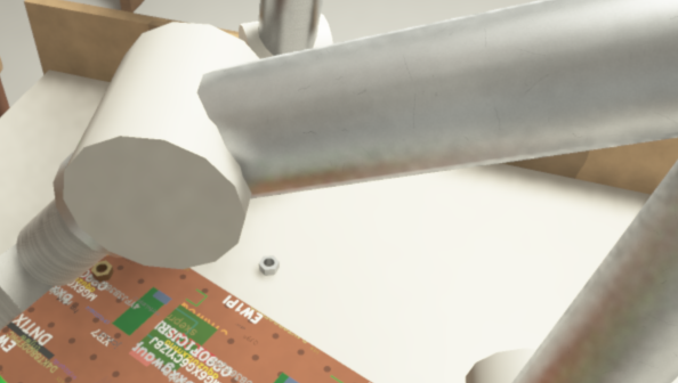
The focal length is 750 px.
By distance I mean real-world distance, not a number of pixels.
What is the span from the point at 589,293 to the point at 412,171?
0.16 m

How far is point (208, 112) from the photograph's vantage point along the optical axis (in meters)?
0.37

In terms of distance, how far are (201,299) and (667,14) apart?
565mm

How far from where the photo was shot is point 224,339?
2.418 feet

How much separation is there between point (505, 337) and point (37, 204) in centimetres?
54.3

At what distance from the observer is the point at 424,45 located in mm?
344

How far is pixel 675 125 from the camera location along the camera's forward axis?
1.076 feet

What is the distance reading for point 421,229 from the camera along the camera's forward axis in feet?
2.82

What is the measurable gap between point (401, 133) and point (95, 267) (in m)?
0.53

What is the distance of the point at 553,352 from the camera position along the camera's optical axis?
49.0cm

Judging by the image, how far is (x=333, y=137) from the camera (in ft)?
1.16

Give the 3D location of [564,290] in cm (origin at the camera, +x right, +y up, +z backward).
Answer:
(23.5, -10.3, -80.5)

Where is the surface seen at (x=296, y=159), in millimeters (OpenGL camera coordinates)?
(-21, 16, -362)

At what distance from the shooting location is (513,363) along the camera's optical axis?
57.5 cm
